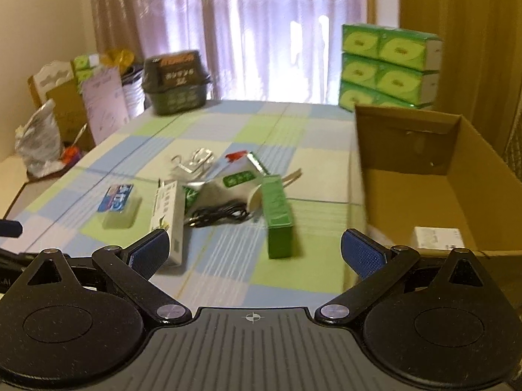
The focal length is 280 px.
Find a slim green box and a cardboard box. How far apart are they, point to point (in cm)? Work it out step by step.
Slim green box: at (277, 209), depth ≈ 33.8 cm
Cardboard box: at (428, 167), depth ≈ 45.1 cm
Offset across the image ≈ 30.5 cm
Depth offset = 45.1 - 33.8 = 11.3 cm
Distance = √(offset across the image² + depth offset²) = √(30.5² + 11.3²) = 32.5 cm
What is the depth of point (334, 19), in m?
1.358
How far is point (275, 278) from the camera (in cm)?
31.0
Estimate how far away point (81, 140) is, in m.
1.192
